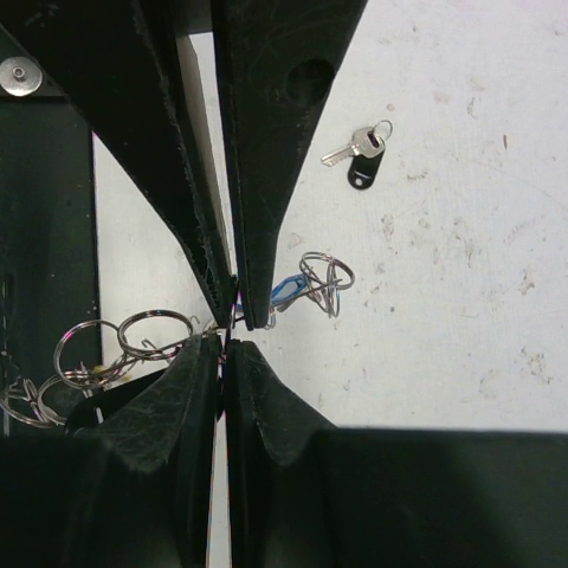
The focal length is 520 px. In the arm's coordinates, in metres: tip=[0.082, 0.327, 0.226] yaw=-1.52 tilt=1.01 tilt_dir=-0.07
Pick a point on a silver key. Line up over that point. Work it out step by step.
Silver key: at (365, 147)
Where the gripper would land: (220, 346)
Error right in the image ≈ 0.154 m
Error up in the image ≈ 0.157 m
Image right, in the arm's axes = (cos(yaw), sin(yaw)) = (cos(-1.52), sin(-1.52)) = (0.051, -0.999)
Image up, in the arm's axes = (-sin(yaw), cos(yaw)) = (0.999, 0.051)
Move = error right × image right + error up × image up = 0.154 × (0.051, -0.999) + 0.157 × (0.999, 0.051) = (0.165, -0.146) m
New position = tip + move = (0.082, 0.327) + (0.165, -0.146) = (0.247, 0.181) m
Distance to move = √(0.165² + (-0.146)²) = 0.220 m
Lined up to begin with (within 0.02 m)? 0.220 ≥ 0.02, so no
